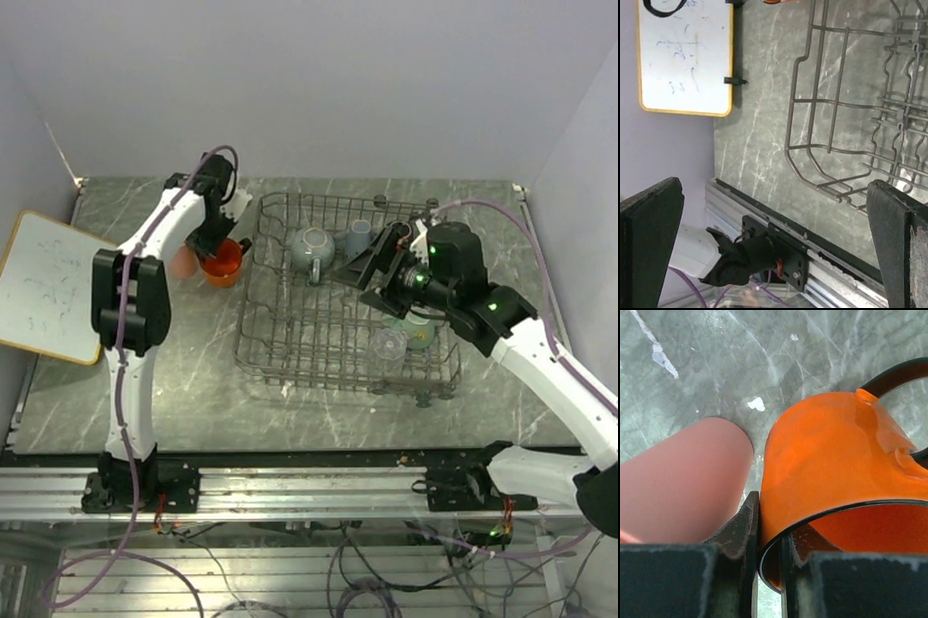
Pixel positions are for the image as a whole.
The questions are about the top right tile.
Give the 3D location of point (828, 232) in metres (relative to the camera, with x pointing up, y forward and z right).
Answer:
(-0.118, 0.507, 0.082)

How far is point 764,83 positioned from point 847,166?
0.233m

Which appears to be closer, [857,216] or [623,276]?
[623,276]

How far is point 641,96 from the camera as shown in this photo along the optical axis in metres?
0.716

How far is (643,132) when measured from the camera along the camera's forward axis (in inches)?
29.33

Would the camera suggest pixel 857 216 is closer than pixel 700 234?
Yes

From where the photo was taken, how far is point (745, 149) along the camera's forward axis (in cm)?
68.4

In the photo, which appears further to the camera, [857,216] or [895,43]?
[857,216]

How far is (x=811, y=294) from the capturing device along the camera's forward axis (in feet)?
1.825

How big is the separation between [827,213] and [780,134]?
15.9cm

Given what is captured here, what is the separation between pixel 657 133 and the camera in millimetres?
762

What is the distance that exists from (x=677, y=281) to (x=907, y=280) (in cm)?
89.2

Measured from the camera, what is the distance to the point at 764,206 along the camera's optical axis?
2.132ft

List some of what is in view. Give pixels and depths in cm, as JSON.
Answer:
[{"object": "rack", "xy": [918, 113], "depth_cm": 36.3}]

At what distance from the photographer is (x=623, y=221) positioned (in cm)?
9.7

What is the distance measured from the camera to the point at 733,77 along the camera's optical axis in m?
0.636

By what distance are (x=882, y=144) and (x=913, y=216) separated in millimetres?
326

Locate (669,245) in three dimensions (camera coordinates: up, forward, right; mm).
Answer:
(-36, 134, -41)
